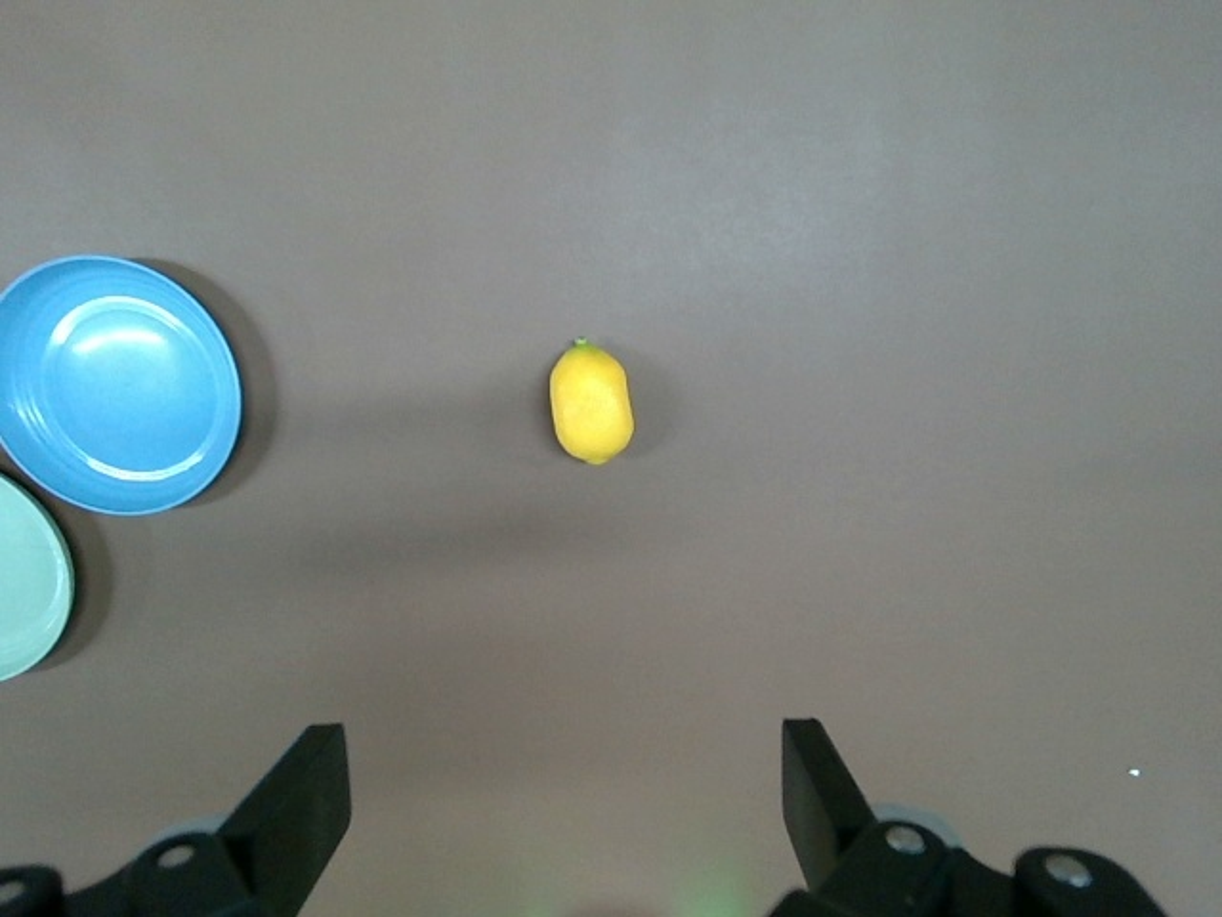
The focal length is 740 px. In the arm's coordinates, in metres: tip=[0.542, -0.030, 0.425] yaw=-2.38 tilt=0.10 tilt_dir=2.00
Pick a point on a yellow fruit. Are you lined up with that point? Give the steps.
Yellow fruit: at (592, 409)
Going straight down, the gripper lands at: (611, 435)
Offset right in the image ≈ -0.013 m
Offset up in the image ≈ 0.019 m
Image right, in the arm's axes = (cos(yaw), sin(yaw)) = (cos(-2.38), sin(-2.38)) = (-0.724, -0.690)
Image up, in the arm's axes = (-sin(yaw), cos(yaw)) = (0.690, -0.724)
Move = offset right * image right + offset up * image up = -0.013 * (-0.724, -0.690) + 0.019 * (0.690, -0.724) = (0.023, -0.005) m
Target = tip + move = (0.542, -0.030) + (0.023, -0.005) = (0.565, -0.035) m
Length of the move = sqrt(0.023^2 + (-0.005)^2) = 0.024 m
Lined up (within 0.02 m)? 0.024 >= 0.02, so no
